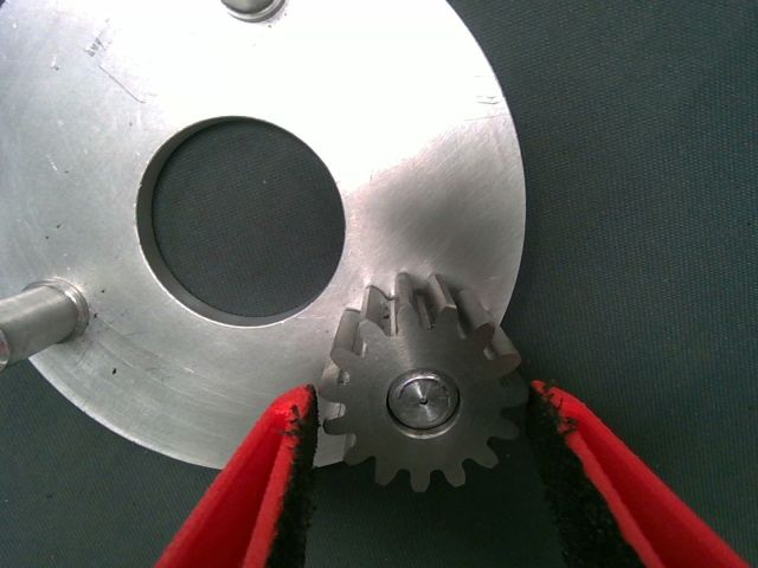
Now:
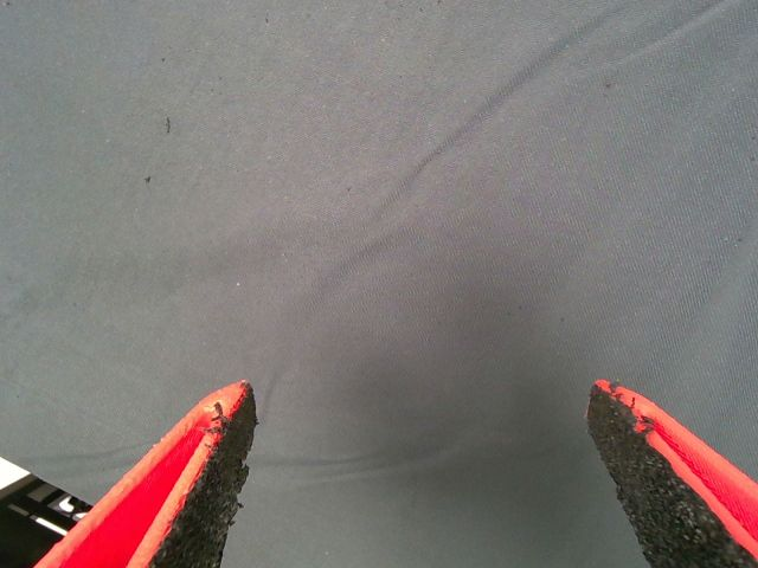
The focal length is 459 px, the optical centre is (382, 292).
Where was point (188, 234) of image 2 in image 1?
out of view
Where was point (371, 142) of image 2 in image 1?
out of view
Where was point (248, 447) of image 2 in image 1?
on the gripper
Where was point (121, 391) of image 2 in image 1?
out of view
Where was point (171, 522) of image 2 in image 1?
on the gripper
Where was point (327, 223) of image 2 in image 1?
out of view
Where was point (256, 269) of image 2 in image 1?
out of view
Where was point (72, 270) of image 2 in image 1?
out of view
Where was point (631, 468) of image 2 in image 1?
on the gripper
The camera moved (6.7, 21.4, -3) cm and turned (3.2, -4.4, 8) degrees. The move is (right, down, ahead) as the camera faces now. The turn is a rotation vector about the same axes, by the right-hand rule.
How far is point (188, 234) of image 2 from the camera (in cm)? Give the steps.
Match in image 1: out of view, so can't triangulate
Depth: about 18.8 cm
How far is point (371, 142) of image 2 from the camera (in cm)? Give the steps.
Match in image 1: out of view, so can't triangulate
Depth: about 17.8 cm
